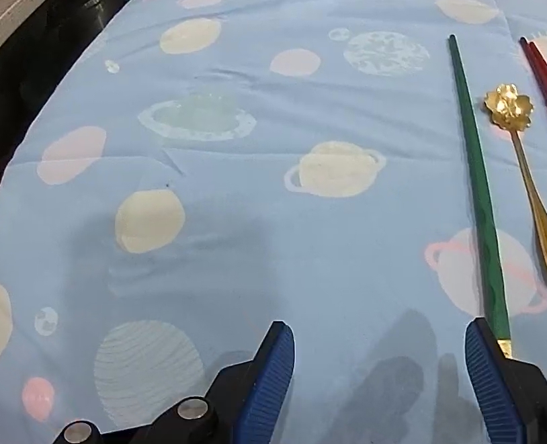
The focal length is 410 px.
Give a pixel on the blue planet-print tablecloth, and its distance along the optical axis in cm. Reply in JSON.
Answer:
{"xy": [276, 213], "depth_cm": 17.7}

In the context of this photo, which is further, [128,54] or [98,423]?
[128,54]

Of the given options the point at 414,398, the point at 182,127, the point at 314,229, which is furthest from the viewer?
the point at 182,127

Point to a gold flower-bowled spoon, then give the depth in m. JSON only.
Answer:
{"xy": [527, 181], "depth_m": 0.166}

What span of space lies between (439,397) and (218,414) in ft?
0.272

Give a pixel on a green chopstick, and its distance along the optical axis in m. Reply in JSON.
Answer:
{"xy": [476, 193], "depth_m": 0.165}

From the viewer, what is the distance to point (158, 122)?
223 mm

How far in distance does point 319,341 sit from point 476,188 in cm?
9.6

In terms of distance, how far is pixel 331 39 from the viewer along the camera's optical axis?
9.69 inches

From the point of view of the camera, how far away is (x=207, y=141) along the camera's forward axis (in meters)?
0.208

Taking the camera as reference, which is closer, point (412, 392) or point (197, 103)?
point (412, 392)

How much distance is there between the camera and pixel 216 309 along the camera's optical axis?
0.515 feet

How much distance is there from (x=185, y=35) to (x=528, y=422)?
0.296 m

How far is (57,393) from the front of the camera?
0.147 metres

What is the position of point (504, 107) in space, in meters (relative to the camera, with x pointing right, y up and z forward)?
(0.117, 0.061, 0.184)

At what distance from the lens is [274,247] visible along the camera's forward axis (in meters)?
0.168

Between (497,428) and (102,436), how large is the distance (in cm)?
9.1

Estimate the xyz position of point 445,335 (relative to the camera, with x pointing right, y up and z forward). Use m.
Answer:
(0.061, -0.042, 0.136)

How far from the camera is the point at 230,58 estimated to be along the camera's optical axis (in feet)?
0.813

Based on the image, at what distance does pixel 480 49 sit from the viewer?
0.738 ft
